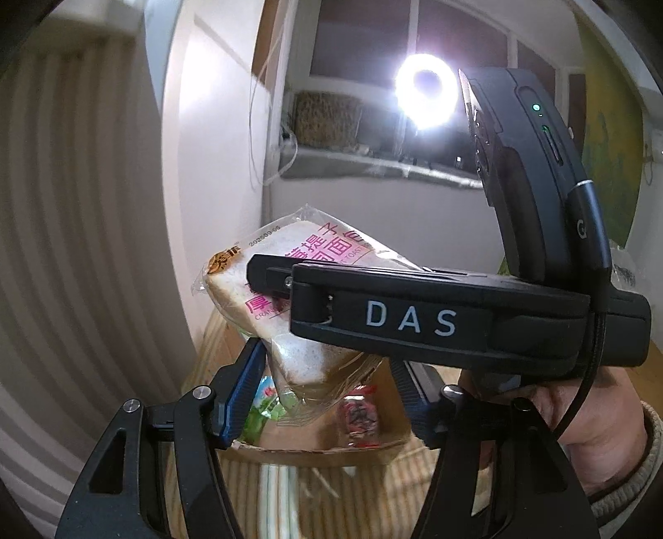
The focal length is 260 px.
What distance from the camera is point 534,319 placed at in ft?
0.14

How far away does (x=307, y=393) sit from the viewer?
8.8cm

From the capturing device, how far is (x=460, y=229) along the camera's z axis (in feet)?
3.05

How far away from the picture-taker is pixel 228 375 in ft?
0.27

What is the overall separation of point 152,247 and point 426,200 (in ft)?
2.89

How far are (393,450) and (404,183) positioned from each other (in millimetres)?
828

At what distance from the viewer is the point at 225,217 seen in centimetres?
39.1

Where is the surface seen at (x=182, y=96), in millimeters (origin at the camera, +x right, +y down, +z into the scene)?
(-125, -154, 153)

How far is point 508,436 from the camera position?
0.160ft

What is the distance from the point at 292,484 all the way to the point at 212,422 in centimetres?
17.0

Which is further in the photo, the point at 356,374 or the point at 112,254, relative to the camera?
the point at 112,254

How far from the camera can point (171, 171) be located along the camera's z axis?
0.17 meters

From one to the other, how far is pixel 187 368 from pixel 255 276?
278mm

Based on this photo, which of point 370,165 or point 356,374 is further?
point 370,165

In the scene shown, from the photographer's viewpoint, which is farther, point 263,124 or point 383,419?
point 263,124

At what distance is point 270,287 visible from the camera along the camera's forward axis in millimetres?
102

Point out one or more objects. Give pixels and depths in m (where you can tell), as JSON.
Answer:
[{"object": "red-wrapped snack", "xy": [358, 414], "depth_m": 0.205}, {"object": "ring light", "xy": [424, 91]}, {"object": "green packet", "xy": [261, 406], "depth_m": 0.220}, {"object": "box", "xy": [314, 454], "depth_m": 0.167}]

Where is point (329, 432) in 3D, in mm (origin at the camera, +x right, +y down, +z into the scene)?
(2, 152, 215)
